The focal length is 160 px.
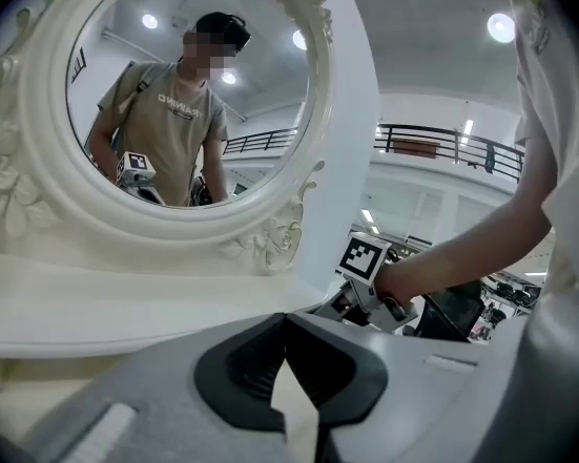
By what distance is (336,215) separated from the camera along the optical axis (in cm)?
67.5

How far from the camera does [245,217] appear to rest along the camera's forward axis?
0.27m

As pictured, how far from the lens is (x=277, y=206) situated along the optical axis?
32.2 centimetres

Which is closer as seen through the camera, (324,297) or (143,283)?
(143,283)

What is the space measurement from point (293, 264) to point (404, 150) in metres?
3.65

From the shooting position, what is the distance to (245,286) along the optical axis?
0.28 meters

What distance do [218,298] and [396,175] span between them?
3.27 meters

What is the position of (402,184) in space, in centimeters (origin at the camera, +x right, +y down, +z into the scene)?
(211.2, -88.8, 254.9)

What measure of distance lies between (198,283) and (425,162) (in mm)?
3368

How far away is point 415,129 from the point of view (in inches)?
98.06

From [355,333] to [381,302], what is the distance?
194 mm

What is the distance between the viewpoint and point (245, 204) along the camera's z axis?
0.27 meters

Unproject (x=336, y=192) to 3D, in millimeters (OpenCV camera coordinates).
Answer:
(186, -154, 604)

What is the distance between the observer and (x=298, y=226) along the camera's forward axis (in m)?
0.41

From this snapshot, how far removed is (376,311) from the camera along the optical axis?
0.723 feet

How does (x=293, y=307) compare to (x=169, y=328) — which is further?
(x=293, y=307)

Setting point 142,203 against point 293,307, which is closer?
point 142,203
